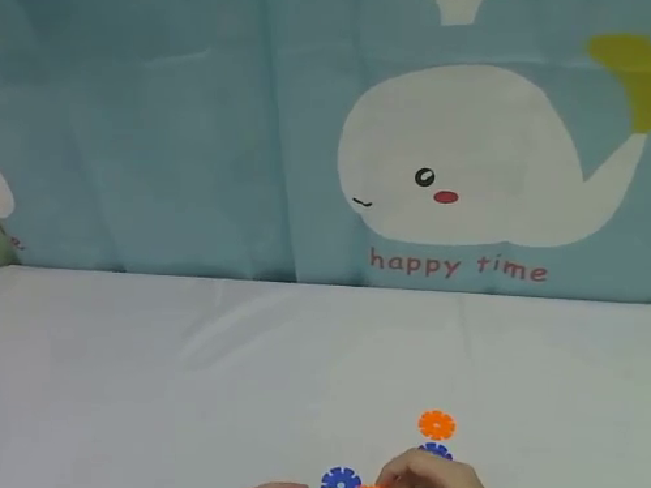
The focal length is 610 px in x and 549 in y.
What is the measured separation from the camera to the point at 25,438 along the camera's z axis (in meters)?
0.543

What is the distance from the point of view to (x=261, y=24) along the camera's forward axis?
48.3cm

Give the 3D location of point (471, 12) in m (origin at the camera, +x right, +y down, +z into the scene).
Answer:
(0.102, -0.181, 0.467)

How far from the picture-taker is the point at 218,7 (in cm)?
47.5

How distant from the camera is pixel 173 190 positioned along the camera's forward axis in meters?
0.614

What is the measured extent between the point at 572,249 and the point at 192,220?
1.270ft

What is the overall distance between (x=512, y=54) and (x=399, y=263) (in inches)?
10.24

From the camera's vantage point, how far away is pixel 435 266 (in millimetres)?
665

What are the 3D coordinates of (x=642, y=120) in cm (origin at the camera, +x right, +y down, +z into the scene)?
(24.6, -10.5, 51.3)

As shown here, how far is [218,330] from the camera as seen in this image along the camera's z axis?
663mm

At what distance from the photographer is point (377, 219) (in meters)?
0.624

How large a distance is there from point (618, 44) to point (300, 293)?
0.402 meters

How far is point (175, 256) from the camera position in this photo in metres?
0.689

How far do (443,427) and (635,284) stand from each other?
0.920 feet

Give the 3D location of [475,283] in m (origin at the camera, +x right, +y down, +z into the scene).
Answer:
(0.163, 0.050, 0.682)

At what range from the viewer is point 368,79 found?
1.686 feet
